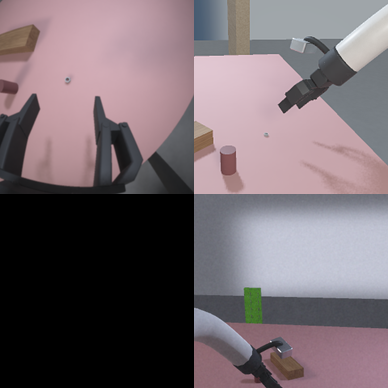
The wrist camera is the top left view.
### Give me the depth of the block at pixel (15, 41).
about 7.2 inches

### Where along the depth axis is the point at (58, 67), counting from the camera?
about 7.9 inches

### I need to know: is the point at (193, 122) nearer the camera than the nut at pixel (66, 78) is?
no

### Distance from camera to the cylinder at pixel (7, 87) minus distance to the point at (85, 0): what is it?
about -1.2 inches

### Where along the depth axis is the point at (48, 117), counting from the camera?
about 7.8 inches

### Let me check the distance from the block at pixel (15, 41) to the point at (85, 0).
about 8.1 inches

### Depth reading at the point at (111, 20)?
about 7.7 inches

